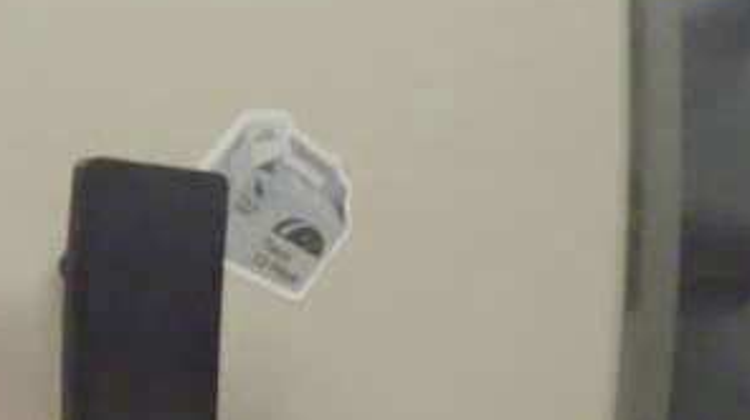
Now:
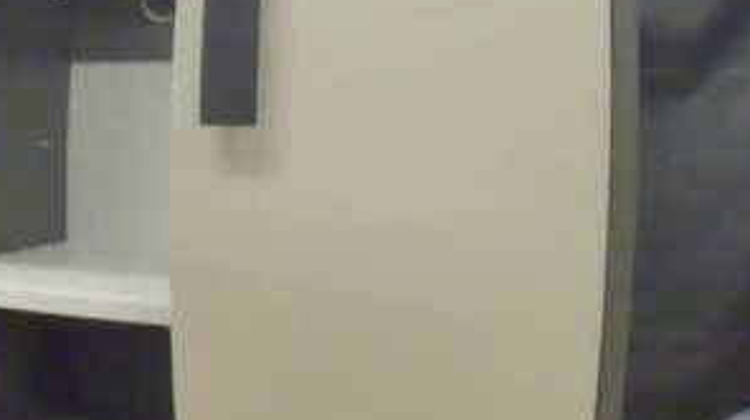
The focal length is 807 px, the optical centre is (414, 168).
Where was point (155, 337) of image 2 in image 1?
out of view
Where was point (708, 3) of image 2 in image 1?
out of view
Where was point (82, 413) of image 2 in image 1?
out of view
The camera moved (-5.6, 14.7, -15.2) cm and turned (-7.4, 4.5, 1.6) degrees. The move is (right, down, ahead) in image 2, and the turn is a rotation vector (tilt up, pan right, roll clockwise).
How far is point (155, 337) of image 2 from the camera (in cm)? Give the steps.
Same point in image 1: out of view, so can't triangulate
Depth by eye ≈ 84.8 cm
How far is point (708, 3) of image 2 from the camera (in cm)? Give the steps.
Same point in image 1: out of view, so can't triangulate
Depth by eye ≈ 96.8 cm
